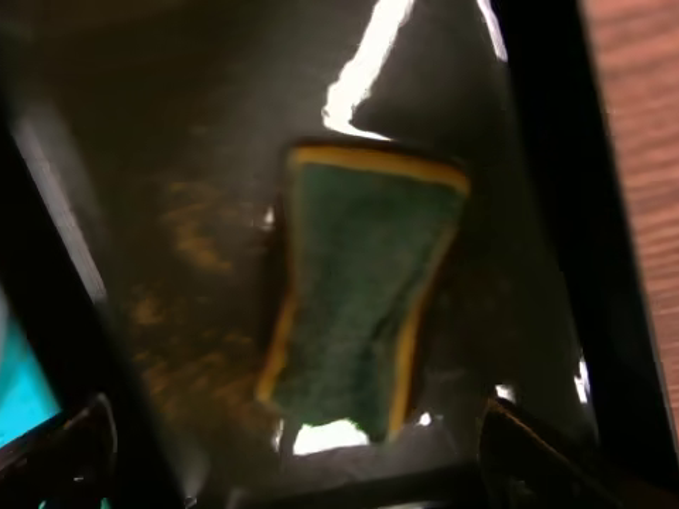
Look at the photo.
(1) Estimate depth: the green sponge. [inches] Leave out the unit.
Solution: 6
(2) Is the green sponge further left than the gripper is?
Solution: No.
